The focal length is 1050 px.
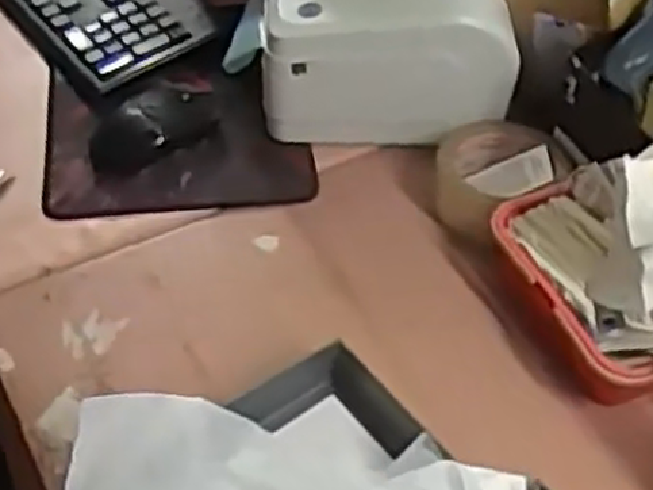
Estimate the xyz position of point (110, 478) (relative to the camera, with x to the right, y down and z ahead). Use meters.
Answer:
(-0.121, 0.131, 0.585)

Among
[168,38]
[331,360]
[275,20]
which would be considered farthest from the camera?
[168,38]

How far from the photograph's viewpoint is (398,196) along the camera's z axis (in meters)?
0.831

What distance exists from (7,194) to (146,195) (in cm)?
11.2

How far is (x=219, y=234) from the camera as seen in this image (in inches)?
31.78

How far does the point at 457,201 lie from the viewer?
2.686ft

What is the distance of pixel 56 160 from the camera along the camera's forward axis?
2.722ft

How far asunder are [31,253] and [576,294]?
0.392 m

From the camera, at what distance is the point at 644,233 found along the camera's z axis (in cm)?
66.5

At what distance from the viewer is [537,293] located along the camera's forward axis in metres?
0.716

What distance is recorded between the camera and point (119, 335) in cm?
73.9

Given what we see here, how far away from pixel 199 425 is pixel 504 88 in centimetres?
37.4

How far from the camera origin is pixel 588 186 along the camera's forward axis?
752mm

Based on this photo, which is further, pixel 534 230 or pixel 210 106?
pixel 210 106

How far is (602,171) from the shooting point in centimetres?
74.2

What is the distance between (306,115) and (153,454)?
328mm

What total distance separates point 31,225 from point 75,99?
13.2 cm

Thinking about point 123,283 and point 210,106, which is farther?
point 210,106

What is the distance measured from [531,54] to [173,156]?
0.978 ft

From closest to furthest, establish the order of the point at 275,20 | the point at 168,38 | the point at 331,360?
the point at 331,360
the point at 275,20
the point at 168,38

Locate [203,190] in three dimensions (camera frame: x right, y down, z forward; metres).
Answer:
(-0.098, -0.043, 0.827)

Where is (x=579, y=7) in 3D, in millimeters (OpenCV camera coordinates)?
(190, -179, 797)
